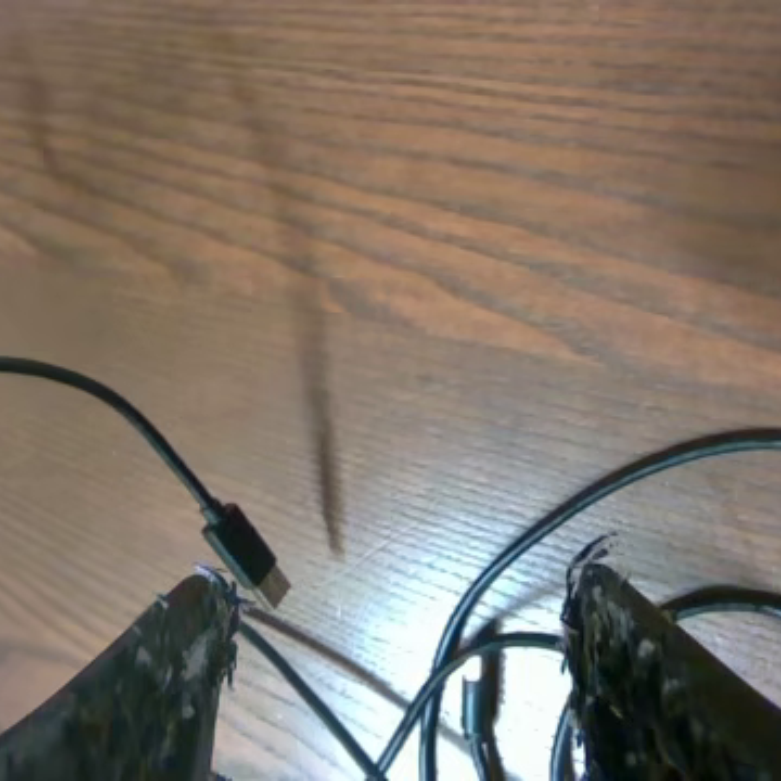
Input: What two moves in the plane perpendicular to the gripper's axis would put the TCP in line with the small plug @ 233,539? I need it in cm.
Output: left 5.7, then down 8.9
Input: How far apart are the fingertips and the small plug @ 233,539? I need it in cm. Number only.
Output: 17.8
